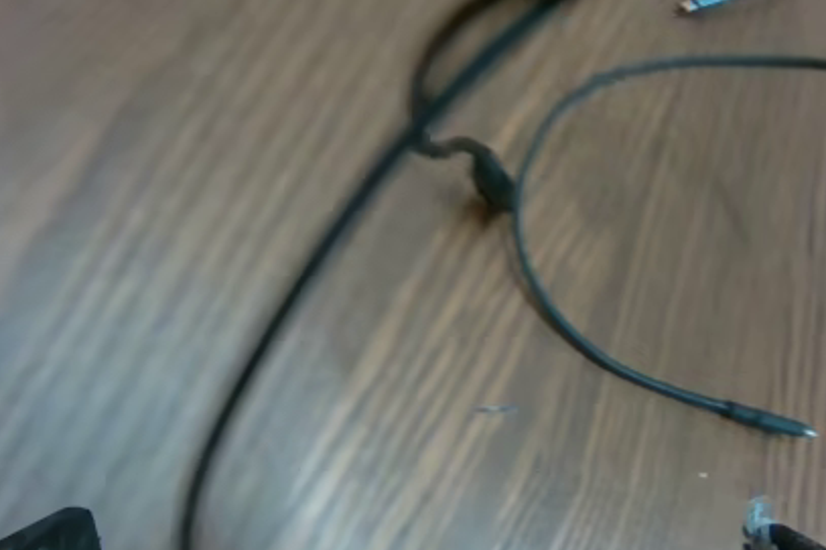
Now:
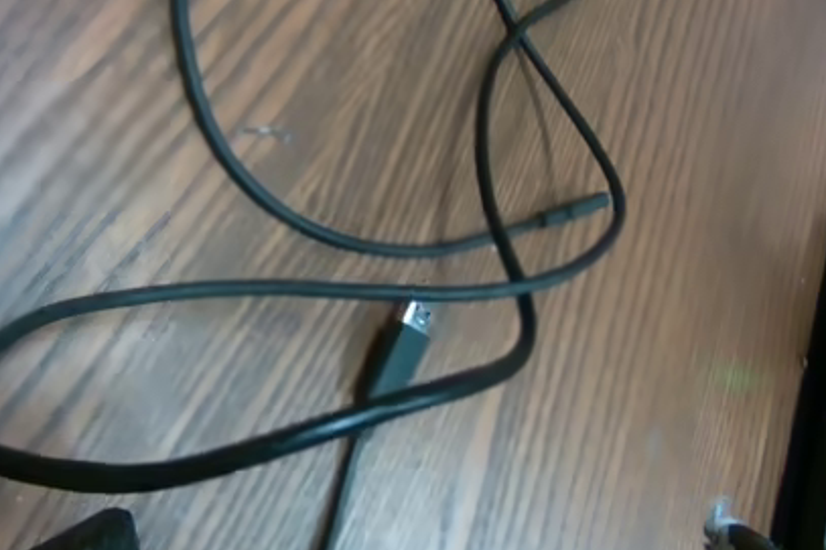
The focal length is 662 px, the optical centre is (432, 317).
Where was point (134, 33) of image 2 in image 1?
[395, 354]
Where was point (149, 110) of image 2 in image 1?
[409, 410]
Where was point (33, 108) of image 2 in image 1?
[333, 425]
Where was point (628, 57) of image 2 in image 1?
[804, 269]
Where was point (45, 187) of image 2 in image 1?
[344, 484]
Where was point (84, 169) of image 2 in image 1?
[368, 465]
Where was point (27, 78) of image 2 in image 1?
[329, 403]
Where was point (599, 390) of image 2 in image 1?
out of view
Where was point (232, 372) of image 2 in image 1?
out of view
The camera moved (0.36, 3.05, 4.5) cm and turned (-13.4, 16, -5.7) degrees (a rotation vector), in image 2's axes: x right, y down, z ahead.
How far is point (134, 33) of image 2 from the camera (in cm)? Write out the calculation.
Same point in image 1: (395, 354)
Lens distortion: small
Without the rotation = (395, 354) rotated by (13.4, -16, 5.7) degrees = (203, 181)
Parallax in y = 181 - 33 = 148 px
Pixels from centre = 181 - 317 = -136 px
Depth = (focal length * move down - pixels from centre * move ahead) / parallax = (662 * 3.05 - (-136) * 4.5) / 148 = (2019.1 - (-612)) / 148 = 2631.1 / 148 = 17.8 cm
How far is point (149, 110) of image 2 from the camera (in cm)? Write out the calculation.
Same point in image 1: (409, 410)
Lens distortion: small
Without the rotation = (409, 410) rotated by (13.4, -16, 5.7) degrees = (215, 242)
Parallax in y = 242 - 110 = 132 px
Pixels from centre = 242 - 317 = -75 px
Depth = (focal length * move down - pixels from centre * move ahead) / parallax = (662 * 3.05 - (-75) * 4.5) / 132 = (2019.1 - (-337.5)) / 132 = 2356.6 / 132 = 17.9 cm
